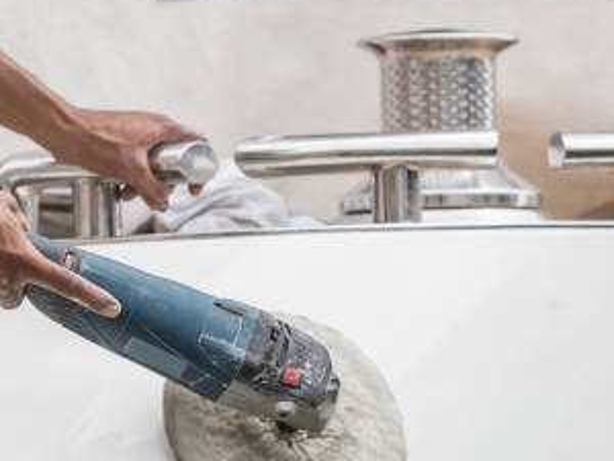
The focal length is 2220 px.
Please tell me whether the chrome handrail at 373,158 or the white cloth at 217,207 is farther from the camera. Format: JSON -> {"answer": "white cloth"}
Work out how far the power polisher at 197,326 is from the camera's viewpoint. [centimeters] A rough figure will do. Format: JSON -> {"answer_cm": 176}
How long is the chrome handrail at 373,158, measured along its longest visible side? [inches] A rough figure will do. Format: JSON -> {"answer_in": 10}
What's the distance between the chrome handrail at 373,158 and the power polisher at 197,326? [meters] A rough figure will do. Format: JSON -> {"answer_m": 0.41}
